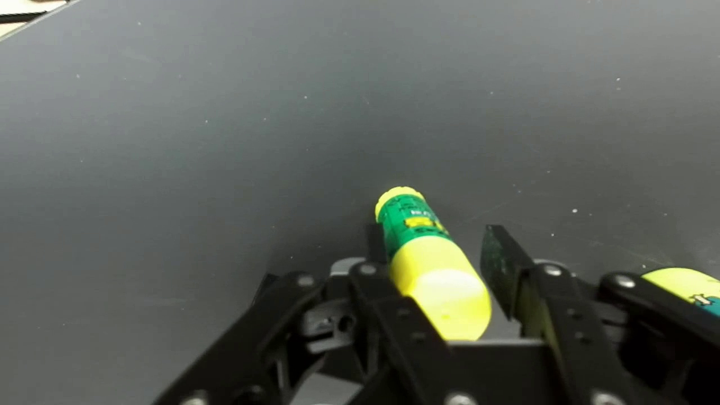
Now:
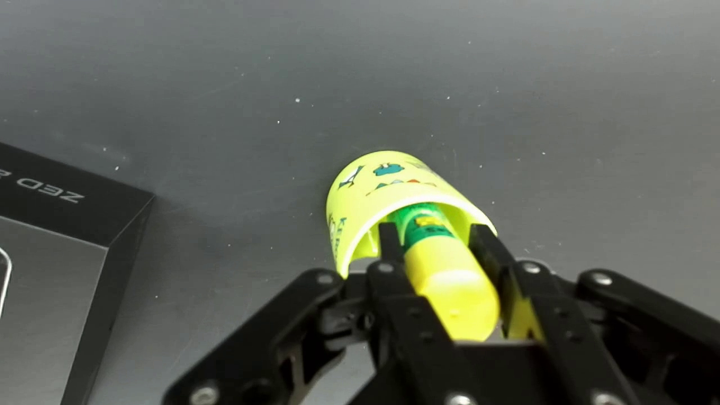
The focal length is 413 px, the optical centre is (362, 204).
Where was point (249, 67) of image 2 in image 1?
[526, 183]
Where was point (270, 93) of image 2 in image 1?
[546, 205]
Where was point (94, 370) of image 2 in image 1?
out of view
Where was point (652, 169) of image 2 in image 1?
out of view
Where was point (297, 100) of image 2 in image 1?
[573, 210]
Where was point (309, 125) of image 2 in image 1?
[584, 234]
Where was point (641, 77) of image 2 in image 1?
out of view
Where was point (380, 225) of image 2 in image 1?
moved
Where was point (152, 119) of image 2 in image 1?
hidden
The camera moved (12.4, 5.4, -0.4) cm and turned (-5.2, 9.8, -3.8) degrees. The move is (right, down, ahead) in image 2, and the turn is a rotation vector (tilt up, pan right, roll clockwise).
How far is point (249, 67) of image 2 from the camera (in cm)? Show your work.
Same point in image 1: (526, 183)
Lens distortion: small
Without the rotation = (526, 183) rotated by (5.2, -9.8, 3.8) degrees = (452, 155)
Shift in x = 452 − 249 = 203 px
Pixels from centre = 452 − 362 = 90 px
Depth = (focal length × move right − pixels from centre × move ahead) / shift = (413 × 12.4 − 90 × (-0.4)) / 203 = (5121.2 − (-36)) / 203 = 5157.2 / 203 = 25.4 cm
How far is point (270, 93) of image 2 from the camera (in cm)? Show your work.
Same point in image 1: (546, 205)
Lens distortion: small
Without the rotation = (546, 205) rotated by (5.2, -9.8, 3.8) degrees = (468, 178)
Shift in x = 468 − 270 = 198 px
Pixels from centre = 468 − 362 = 106 px
Depth = (focal length × move right − pixels from centre × move ahead) / shift = (413 × 12.4 − 106 × (-0.4)) / 198 = (5121.2 − (-42.4)) / 198 = 5163.6 / 198 = 26.1 cm
